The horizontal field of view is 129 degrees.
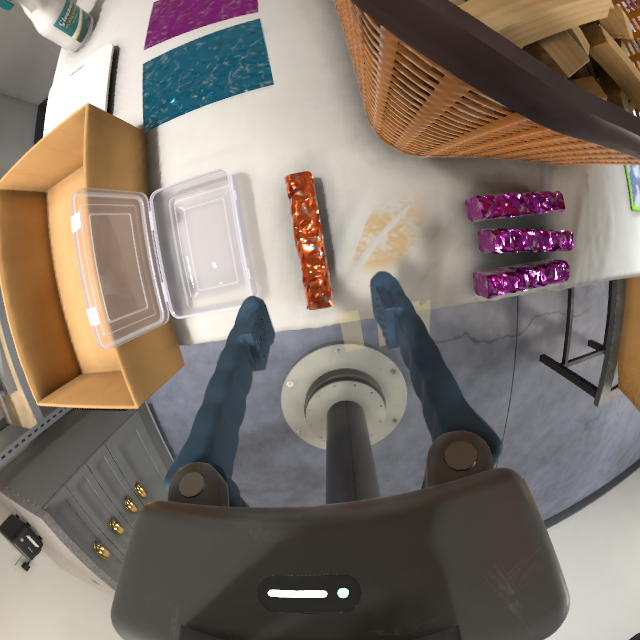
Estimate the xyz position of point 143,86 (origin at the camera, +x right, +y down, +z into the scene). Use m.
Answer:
(-0.258, -0.342, 0.258)

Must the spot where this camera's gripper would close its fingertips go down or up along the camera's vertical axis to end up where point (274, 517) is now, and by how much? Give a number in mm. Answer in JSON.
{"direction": "down", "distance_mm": 50}

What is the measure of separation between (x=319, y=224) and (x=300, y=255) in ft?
0.123

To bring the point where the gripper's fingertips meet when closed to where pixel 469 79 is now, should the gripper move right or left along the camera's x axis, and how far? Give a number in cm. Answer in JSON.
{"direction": "right", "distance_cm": 6.1}

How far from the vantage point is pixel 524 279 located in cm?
27.7

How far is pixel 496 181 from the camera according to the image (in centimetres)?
28.8

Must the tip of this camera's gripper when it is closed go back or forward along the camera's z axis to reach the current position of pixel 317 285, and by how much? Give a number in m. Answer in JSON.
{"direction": "forward", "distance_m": 0.115}

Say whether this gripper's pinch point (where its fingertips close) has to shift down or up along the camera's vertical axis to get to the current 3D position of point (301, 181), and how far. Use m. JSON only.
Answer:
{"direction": "up", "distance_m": 0.132}

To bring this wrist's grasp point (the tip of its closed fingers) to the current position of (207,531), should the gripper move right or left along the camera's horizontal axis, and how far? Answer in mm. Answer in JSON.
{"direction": "left", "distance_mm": 25}

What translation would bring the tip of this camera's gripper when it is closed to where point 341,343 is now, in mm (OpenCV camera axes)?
(83, 99, 923)

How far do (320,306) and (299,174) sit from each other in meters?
0.139

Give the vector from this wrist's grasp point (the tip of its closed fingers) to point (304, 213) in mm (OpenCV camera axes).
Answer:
(-16, -99, 94)

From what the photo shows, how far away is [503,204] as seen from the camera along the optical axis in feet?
0.853

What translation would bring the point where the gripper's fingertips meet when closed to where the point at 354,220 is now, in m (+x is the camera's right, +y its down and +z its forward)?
(0.039, -0.105, 0.130)

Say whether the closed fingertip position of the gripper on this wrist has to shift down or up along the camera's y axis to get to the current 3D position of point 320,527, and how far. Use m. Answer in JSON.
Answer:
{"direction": "down", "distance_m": 0.049}

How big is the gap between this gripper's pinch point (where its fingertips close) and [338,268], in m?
0.155

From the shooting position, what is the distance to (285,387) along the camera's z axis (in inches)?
45.13

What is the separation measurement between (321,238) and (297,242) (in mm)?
25

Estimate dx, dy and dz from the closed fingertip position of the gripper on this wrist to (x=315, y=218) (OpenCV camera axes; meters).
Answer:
(-0.005, -0.095, 0.099)

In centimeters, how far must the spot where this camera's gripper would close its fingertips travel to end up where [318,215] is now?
14.1
